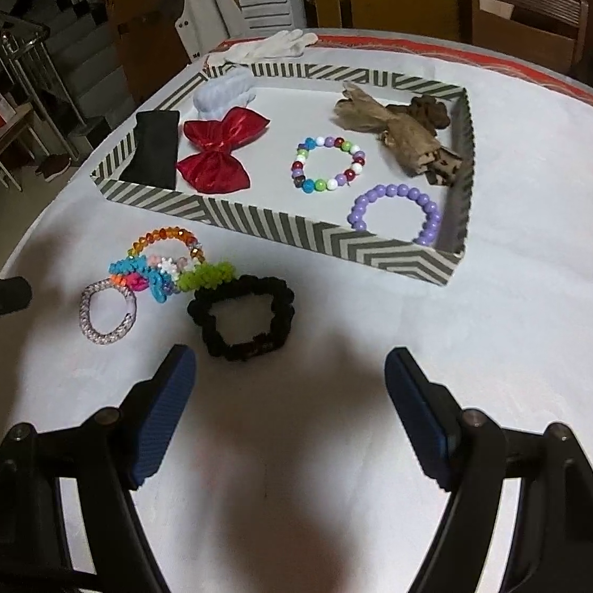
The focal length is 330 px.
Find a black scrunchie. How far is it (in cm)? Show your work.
Position in the image: (273, 287)
Endpoints: (202, 330), (292, 303)
Span in the image = √((292 - 202)² + (330 - 303)²) = 94 px
Actual span ≈ 6.0 cm
Distance = focal length × actual span / span in the image = 330 × 6.0 / 94 = 21.1 cm
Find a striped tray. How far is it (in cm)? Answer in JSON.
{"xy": [433, 265], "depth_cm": 18.0}
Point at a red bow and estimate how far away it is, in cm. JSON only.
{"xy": [211, 171], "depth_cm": 27.0}
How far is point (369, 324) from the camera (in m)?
0.19
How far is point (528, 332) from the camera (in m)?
0.17
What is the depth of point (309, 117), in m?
0.32
